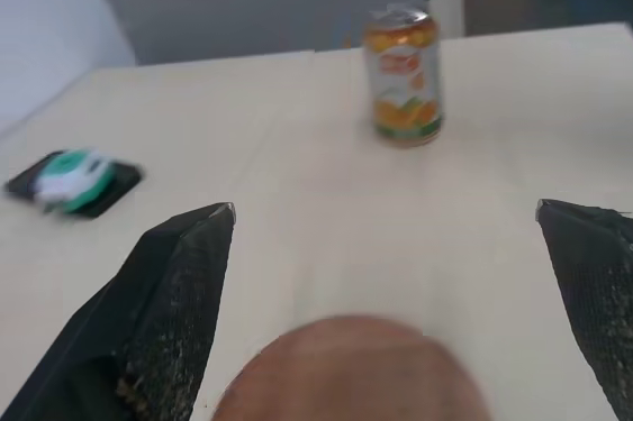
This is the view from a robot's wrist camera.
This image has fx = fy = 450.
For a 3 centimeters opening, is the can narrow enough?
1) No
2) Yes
1
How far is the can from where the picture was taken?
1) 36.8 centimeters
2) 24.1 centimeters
1
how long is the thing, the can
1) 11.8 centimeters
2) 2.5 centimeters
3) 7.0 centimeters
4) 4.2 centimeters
1
